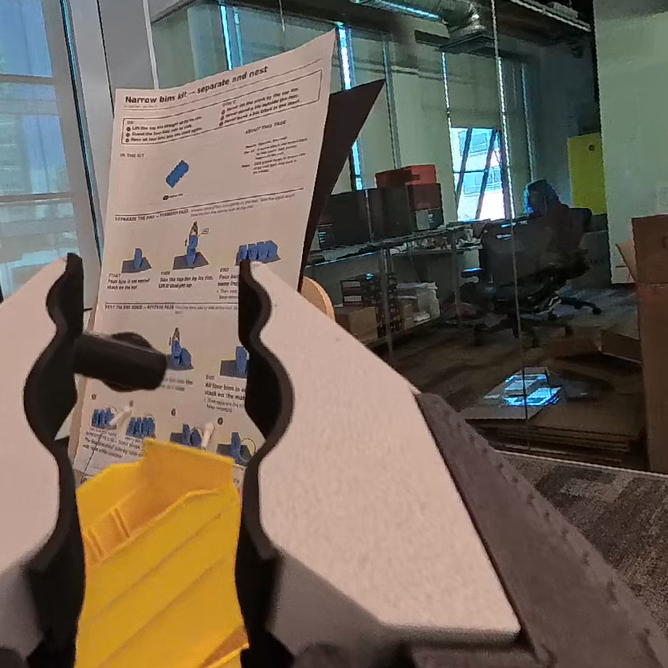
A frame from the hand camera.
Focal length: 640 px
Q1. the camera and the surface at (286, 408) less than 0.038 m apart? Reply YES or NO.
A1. NO.

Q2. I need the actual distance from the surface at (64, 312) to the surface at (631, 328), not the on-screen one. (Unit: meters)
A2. 5.778 m.

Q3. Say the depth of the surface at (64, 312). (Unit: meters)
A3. 0.107 m.

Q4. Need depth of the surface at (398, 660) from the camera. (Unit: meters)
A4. 0.068 m.

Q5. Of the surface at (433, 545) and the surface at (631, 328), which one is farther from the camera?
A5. The surface at (631, 328).

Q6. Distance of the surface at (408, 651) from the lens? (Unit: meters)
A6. 0.067 m.

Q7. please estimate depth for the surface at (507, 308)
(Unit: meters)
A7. 5.401 m.

